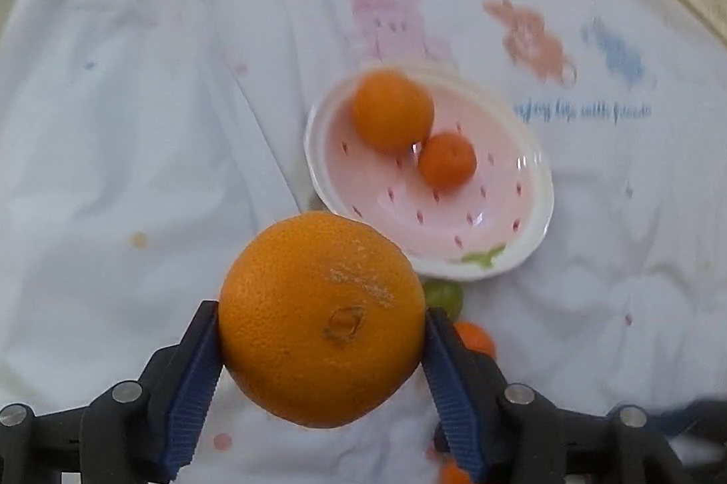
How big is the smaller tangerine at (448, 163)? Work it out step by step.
Real size ~ 4.3 cm
Opposite edges: (429, 138), (464, 184)
Apparent size = sqrt((464 - 429)**2 + (184 - 138)**2) = 58 px
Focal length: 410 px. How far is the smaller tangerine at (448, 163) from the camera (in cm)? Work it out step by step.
Depth = focal length * real size / apparent size = 410 * 4.3 / 58 = 30.4 cm
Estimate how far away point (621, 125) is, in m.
0.363
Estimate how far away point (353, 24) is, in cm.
37.9
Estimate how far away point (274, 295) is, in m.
0.098
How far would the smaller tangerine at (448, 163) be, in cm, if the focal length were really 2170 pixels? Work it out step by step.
Depth = focal length * real size / apparent size = 2170 * 4.3 / 58 = 160.9 cm
